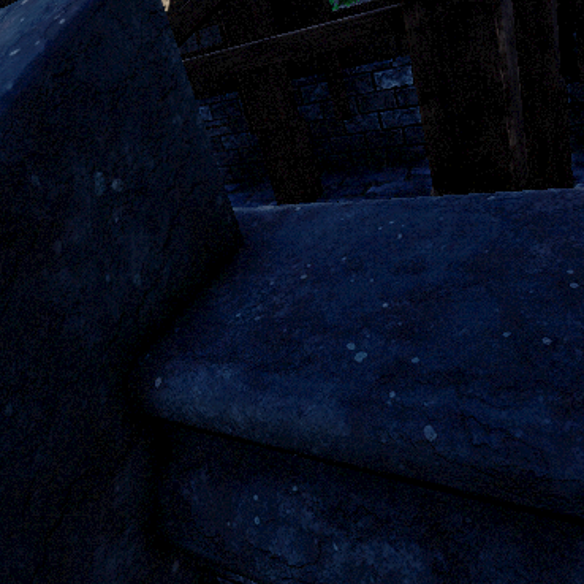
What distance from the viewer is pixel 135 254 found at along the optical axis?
133cm

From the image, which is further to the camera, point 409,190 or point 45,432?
point 409,190

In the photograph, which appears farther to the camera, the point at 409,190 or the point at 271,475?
the point at 409,190

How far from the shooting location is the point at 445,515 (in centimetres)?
111

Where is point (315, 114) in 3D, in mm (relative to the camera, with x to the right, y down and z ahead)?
(237, -1800, 4922)

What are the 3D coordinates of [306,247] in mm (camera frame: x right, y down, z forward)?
(42, -152, 1648)

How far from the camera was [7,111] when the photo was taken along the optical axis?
994mm

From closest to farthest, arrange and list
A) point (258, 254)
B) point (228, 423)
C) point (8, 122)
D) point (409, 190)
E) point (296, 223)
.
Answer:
1. point (8, 122)
2. point (228, 423)
3. point (258, 254)
4. point (296, 223)
5. point (409, 190)

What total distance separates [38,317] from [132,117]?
1.87ft

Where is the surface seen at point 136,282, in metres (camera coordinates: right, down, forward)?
(-0.42, -0.03, 1.35)

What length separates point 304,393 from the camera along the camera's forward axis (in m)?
1.12

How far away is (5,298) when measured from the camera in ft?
3.36

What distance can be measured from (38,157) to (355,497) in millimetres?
1022

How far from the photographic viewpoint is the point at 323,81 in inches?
184

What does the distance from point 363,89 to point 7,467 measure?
4.36 m

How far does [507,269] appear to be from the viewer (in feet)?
4.22

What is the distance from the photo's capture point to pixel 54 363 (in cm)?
114

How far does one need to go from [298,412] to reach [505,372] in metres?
0.41

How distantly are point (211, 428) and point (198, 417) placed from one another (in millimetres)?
40

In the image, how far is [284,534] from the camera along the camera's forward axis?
4.22ft

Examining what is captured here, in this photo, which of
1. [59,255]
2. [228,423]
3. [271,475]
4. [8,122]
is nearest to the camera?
[8,122]

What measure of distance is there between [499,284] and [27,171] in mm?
1109

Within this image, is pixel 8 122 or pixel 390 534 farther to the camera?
pixel 390 534
